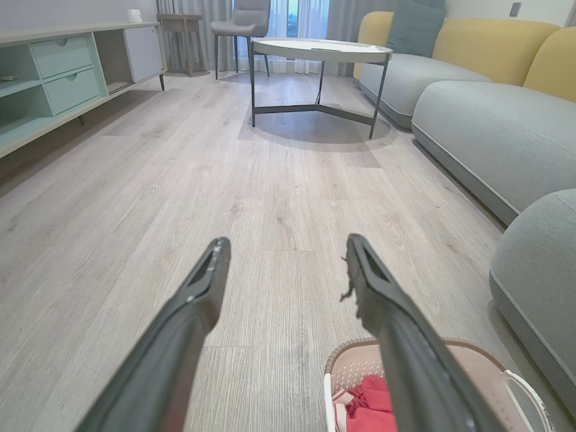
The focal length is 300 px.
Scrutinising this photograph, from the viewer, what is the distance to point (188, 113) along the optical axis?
6.570 feet

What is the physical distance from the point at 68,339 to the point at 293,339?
490 millimetres

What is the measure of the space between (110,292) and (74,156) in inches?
38.79

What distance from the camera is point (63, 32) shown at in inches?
48.64

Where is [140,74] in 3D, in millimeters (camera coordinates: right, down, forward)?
(-1024, -984, 2001)

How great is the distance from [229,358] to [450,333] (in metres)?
0.497

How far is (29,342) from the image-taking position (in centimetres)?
63.4

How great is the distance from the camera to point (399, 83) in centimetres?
185.3

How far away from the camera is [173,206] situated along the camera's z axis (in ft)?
3.505

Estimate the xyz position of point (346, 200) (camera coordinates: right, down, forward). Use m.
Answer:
(0.229, -0.063, 1.141)

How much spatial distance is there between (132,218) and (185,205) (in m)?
0.176

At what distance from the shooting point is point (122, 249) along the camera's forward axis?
0.882 meters

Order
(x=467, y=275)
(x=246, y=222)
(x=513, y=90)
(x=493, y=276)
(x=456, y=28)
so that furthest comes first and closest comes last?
1. (x=456, y=28)
2. (x=513, y=90)
3. (x=246, y=222)
4. (x=467, y=275)
5. (x=493, y=276)

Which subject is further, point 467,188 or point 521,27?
point 521,27

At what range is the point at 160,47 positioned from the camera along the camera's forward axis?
7.673ft

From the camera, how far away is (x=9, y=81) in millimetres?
1152

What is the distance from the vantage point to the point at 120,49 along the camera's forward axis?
5.963ft

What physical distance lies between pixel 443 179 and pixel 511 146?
381mm

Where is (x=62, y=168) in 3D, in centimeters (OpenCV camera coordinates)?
(-99.4, -21.1, 128.9)

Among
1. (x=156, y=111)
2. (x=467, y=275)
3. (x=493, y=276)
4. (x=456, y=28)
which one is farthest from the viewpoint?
(x=456, y=28)

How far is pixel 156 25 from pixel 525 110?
250.3 cm

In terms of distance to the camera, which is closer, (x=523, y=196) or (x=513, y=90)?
(x=523, y=196)

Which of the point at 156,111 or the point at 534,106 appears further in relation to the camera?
the point at 156,111
